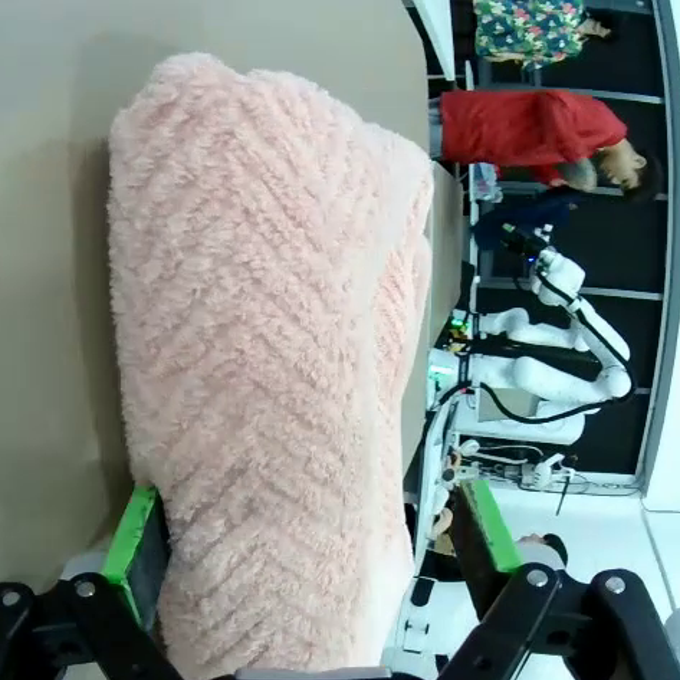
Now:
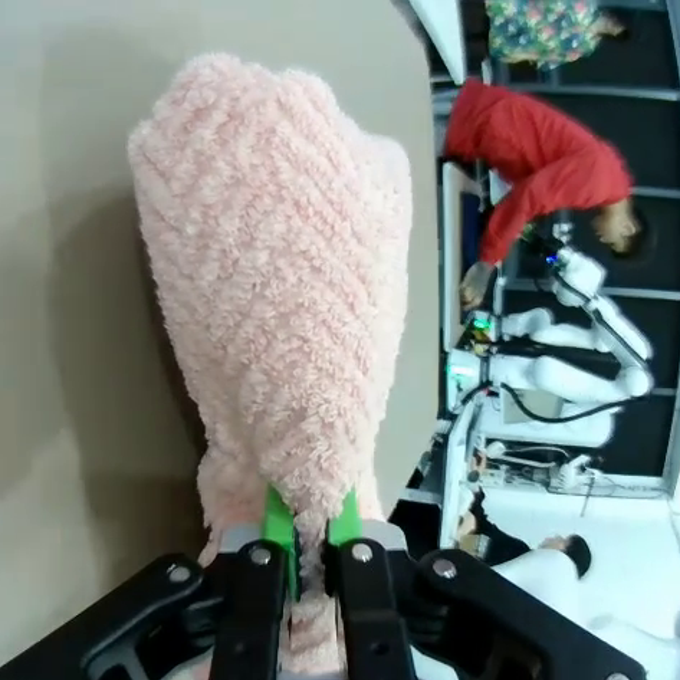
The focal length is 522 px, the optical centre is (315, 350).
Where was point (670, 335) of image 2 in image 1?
[647, 335]
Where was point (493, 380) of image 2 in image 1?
[472, 379]
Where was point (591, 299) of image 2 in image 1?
[574, 299]
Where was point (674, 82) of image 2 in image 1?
[658, 86]
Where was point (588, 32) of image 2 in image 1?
[576, 33]
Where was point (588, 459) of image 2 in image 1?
[563, 457]
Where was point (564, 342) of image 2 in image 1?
[542, 341]
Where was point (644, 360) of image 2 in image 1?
[626, 360]
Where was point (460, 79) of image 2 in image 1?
[452, 76]
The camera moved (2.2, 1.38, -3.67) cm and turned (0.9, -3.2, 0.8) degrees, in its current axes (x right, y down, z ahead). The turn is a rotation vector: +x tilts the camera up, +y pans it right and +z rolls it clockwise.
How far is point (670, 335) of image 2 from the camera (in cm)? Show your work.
Same point in image 1: (647, 335)
Lens distortion: too large to triangulate
Depth ≈ 387.3 cm
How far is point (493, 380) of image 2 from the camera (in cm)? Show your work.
Same point in image 1: (472, 379)
Lens distortion: too large to triangulate
Depth ≈ 181.2 cm
